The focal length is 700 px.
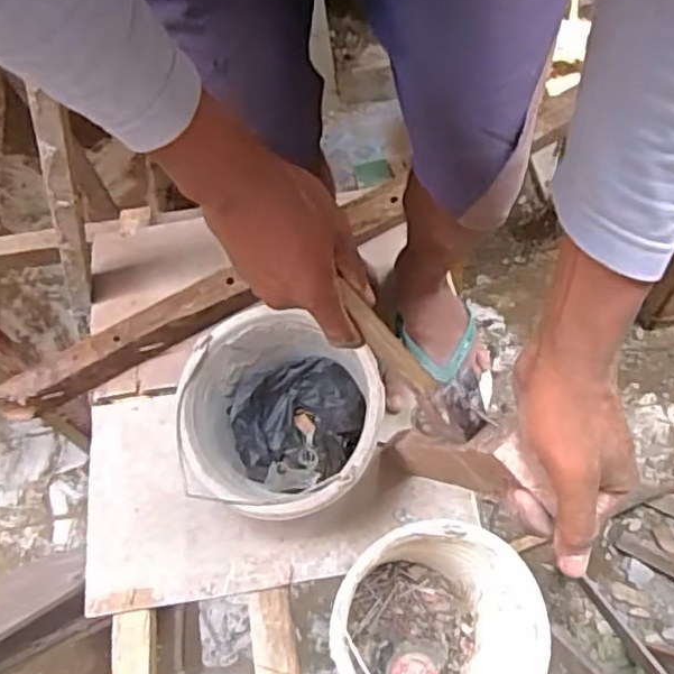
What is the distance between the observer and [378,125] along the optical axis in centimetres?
275.2

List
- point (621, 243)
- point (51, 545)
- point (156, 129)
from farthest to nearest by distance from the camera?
point (51, 545), point (156, 129), point (621, 243)

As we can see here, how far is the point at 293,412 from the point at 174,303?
0.268 meters

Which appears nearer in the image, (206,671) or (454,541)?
(454,541)

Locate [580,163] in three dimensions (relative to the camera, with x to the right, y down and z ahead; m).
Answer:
(0.122, -0.086, 0.353)

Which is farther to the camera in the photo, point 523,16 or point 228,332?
point 228,332

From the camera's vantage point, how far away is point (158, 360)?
3.530ft

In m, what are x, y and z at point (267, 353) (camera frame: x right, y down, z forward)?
(-0.091, 0.025, 0.946)

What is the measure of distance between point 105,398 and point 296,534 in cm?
35.2

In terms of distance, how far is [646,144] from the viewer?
1.062 feet

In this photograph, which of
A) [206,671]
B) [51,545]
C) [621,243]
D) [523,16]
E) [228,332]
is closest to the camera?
[621,243]

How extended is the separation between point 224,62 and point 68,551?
6.203 ft

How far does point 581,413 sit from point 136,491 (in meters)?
0.770

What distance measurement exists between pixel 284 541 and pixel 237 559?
0.067 meters

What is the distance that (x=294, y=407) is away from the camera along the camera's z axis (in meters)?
0.930

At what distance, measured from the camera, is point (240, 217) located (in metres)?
0.451

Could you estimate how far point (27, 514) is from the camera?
7.212 feet

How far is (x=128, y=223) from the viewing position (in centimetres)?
121.6

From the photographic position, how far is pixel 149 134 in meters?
0.409

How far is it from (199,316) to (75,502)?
55.78 inches

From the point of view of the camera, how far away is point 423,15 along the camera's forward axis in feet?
1.772

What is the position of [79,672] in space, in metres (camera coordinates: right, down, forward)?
(-0.745, 0.972, 2.000)
